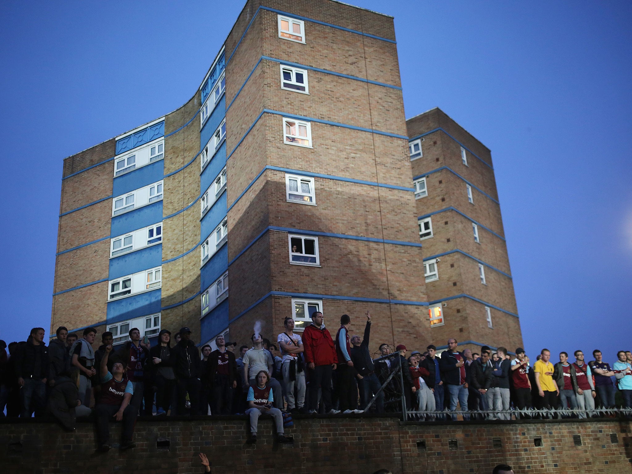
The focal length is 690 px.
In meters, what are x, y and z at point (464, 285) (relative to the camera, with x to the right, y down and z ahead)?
(7.30, 2.38, 34.06)

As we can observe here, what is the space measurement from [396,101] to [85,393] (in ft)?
67.6

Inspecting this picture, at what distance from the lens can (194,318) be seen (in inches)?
1281

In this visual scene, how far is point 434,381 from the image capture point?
1552cm

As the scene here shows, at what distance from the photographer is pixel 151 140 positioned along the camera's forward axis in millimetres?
39750

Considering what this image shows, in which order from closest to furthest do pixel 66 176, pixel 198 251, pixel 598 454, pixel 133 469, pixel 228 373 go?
pixel 133 469
pixel 228 373
pixel 598 454
pixel 198 251
pixel 66 176

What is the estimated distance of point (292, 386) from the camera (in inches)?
547

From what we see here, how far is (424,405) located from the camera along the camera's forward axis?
14984 millimetres

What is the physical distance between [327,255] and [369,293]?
2.07 m

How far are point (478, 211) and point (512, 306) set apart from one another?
567cm

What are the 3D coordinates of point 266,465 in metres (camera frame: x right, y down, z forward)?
(-0.90, 4.13, 12.51)

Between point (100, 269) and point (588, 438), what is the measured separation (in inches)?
1085

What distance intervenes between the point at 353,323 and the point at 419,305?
10.6 feet

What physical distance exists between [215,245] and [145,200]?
9.48 metres

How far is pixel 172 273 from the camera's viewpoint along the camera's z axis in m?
35.3

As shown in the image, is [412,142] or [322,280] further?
[412,142]

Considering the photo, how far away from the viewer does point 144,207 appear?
37812mm

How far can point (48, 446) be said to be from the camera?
1097cm

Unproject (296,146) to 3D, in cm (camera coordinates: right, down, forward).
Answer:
(-74, -345, 2625)

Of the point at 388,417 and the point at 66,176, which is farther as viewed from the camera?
the point at 66,176

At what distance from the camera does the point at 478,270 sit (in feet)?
119

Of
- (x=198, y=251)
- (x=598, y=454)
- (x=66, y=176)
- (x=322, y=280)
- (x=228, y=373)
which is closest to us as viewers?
(x=228, y=373)

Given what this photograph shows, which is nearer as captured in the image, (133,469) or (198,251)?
(133,469)
